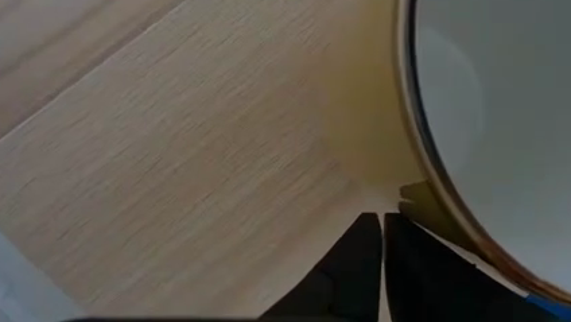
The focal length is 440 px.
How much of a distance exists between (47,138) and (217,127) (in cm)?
6.0

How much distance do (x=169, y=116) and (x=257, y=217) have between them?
52 mm

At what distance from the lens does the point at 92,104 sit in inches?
6.71

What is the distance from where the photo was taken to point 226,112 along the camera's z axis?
0.175 metres

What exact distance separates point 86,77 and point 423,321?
0.150 metres

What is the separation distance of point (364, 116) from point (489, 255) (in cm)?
11.6

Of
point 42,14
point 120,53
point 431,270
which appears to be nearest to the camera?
point 431,270

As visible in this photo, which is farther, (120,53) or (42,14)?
(42,14)

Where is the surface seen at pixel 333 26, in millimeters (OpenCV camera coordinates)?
(20, -55, 177)

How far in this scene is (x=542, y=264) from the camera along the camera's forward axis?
70 mm

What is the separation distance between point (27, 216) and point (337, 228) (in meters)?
0.116

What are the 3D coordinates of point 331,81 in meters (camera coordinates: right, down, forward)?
(0.019, -0.033, 0.179)

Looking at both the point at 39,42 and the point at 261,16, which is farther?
the point at 39,42

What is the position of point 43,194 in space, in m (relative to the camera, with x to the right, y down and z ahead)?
(-0.087, 0.012, 0.171)

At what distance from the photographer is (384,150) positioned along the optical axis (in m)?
0.183

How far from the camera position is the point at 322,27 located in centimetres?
17.7

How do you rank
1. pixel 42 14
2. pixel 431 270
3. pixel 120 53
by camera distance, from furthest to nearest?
pixel 42 14, pixel 120 53, pixel 431 270

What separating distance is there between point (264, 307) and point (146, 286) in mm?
47

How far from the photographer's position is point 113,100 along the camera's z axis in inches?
6.73

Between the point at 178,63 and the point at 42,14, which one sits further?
the point at 42,14

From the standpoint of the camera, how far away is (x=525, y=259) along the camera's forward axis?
2.77 inches

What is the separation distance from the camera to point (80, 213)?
0.566ft

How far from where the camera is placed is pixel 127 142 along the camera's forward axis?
17.3 cm
